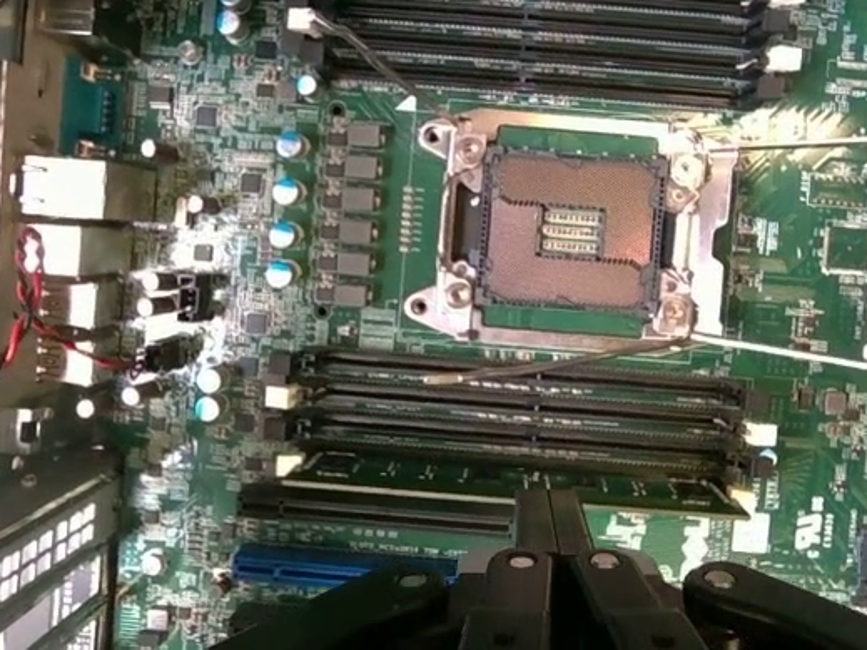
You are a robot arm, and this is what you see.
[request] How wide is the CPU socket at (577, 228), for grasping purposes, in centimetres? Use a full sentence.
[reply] The breadth of the CPU socket at (577, 228) is about 8.6 centimetres.
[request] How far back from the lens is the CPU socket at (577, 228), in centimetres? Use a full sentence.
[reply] The CPU socket at (577, 228) appears at a camera distance of 21.6 centimetres.
